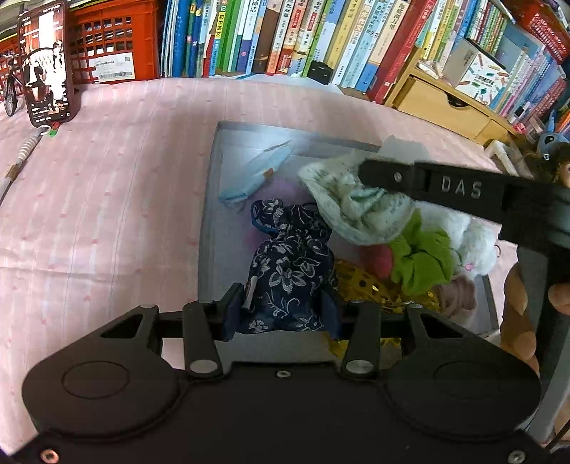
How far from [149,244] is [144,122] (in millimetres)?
152

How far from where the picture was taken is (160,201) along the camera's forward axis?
0.711 feet

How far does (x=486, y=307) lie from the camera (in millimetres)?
225

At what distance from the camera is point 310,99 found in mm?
351

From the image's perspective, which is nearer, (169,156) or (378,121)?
(169,156)

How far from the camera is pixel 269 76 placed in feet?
1.209

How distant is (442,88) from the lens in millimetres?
361

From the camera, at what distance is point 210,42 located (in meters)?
0.287

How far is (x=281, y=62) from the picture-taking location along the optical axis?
361mm

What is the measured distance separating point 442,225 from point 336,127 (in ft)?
0.615

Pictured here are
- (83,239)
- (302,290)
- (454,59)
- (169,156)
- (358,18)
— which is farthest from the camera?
(454,59)

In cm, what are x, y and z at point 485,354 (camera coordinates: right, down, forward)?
(5.6, 3.6, 5.2)

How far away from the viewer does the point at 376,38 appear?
0.327 metres

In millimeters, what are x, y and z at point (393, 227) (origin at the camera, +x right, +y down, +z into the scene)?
(79, 2, 180)

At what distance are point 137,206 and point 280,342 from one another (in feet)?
0.537

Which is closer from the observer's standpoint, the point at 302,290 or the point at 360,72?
the point at 302,290

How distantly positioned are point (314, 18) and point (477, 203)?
35.8 centimetres

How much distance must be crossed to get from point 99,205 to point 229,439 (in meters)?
0.232

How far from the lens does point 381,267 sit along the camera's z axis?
0.642 ft

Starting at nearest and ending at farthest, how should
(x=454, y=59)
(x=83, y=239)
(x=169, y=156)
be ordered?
1. (x=83, y=239)
2. (x=169, y=156)
3. (x=454, y=59)

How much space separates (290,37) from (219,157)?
0.237 metres

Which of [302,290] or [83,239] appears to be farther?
[83,239]

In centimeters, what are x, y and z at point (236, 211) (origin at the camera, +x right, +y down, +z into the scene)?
(-4.1, -1.2, 22.9)
